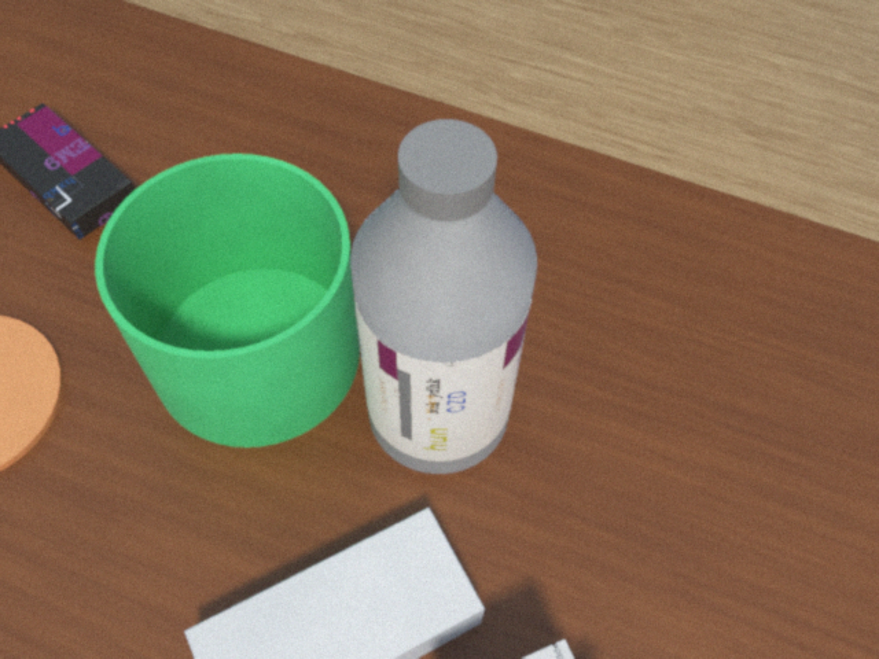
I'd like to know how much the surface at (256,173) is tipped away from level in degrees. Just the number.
90
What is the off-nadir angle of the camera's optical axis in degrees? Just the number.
31
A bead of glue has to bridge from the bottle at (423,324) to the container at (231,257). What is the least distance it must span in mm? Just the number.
9
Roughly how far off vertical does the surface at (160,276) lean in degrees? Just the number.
1
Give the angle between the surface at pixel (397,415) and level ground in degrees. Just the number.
90
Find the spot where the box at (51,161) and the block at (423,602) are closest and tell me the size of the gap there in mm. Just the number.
221
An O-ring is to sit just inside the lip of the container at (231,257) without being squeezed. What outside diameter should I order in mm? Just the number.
96
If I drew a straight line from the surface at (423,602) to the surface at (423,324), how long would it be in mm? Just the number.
119
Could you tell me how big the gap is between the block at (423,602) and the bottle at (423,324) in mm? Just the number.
25
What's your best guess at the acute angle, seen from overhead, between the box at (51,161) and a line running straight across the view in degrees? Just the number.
44
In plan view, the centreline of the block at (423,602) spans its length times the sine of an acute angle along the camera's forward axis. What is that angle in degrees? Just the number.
28
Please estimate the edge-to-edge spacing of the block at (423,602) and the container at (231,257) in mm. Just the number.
66
